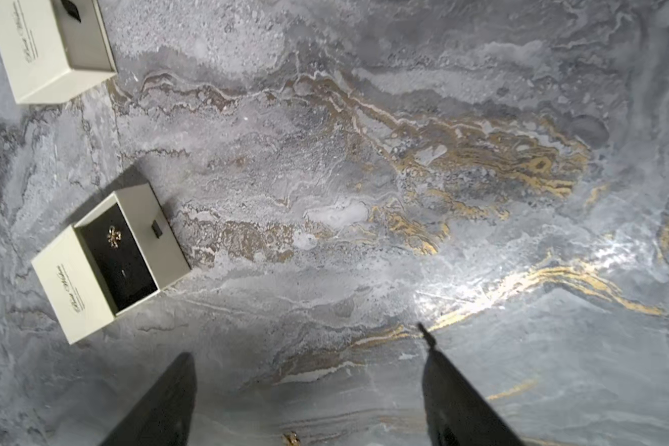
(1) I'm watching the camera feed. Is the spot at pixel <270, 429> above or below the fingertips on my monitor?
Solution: Below.
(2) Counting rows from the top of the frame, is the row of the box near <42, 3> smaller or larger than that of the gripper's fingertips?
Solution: Smaller.
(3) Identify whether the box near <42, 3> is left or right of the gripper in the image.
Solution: Left.
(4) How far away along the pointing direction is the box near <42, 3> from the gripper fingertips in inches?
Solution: 7.6 in.
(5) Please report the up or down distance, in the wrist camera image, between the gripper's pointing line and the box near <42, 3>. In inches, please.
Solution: 3.3 in up.
